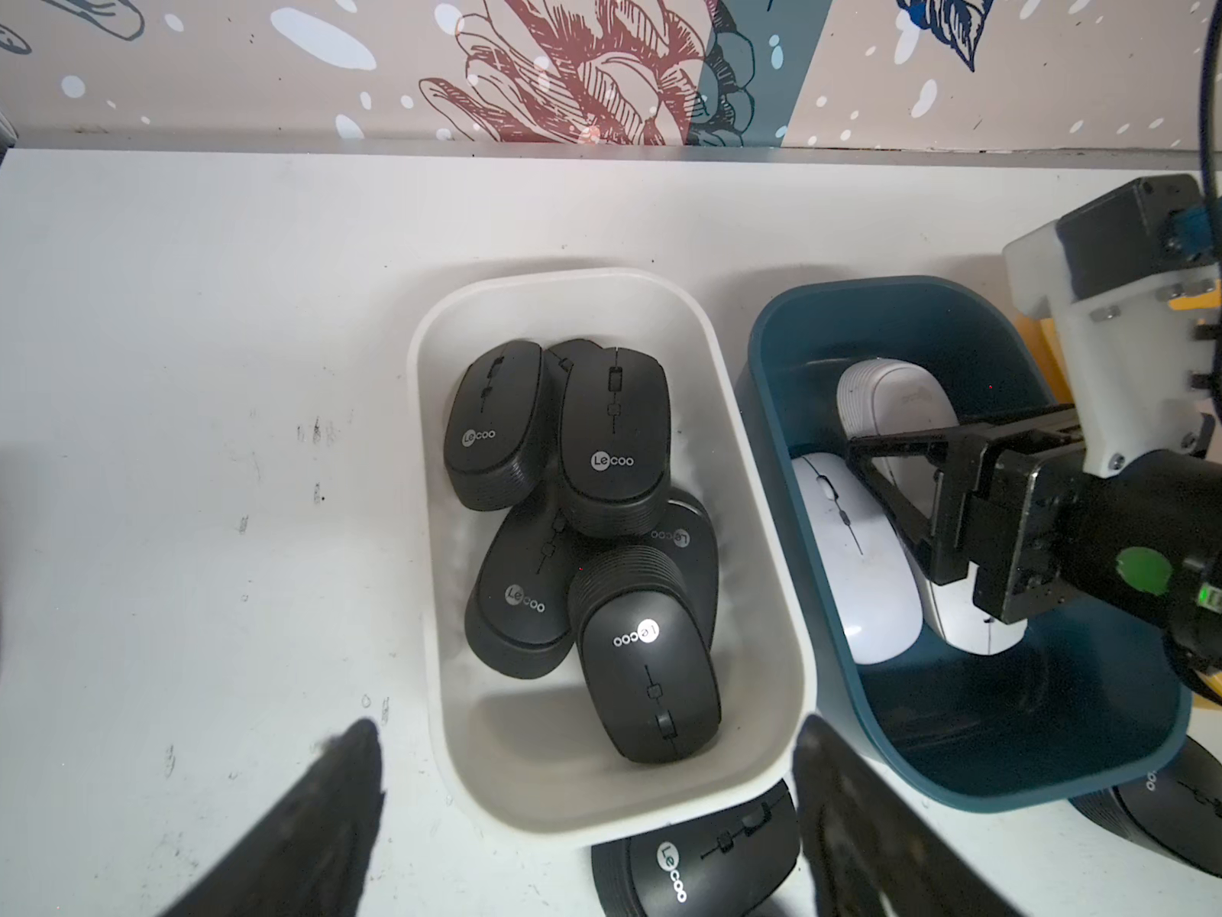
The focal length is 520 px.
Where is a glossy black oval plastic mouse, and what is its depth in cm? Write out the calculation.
Position in the image: (505, 409)
Edge pixels: (488, 510), (514, 341)
Span in pixels = sqrt((514 - 488)^2 + (510 - 341)^2) = 171 px
Real span: about 9.5 cm
Distance from the camera = focal length * real span / span in pixels = 520 * 9.5 / 171 = 28.9 cm
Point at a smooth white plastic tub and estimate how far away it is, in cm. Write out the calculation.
Position in the image: (535, 772)
Edge pixels: (585, 270), (634, 833)
Span in pixels = sqrt((634 - 585)^2 + (833 - 270)^2) = 565 px
Real span: about 25.1 cm
Distance from the camera = focal length * real span / span in pixels = 520 * 25.1 / 565 = 23.1 cm
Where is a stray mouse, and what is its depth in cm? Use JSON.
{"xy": [866, 568], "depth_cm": 27.8}
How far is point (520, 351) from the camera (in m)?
0.300
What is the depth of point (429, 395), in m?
0.273
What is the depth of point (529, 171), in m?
0.401
